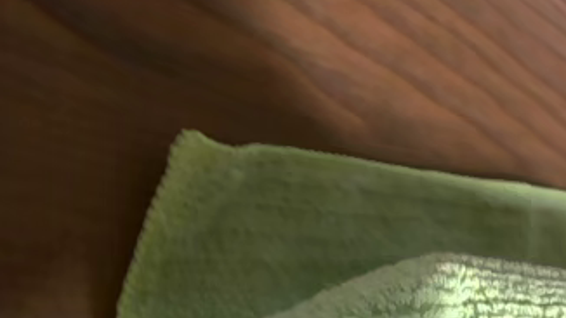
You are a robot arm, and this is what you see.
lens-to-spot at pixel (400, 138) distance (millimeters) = 188
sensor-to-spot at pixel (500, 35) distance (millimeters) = 220
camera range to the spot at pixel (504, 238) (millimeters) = 208
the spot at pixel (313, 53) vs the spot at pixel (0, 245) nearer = spot at pixel (0, 245)
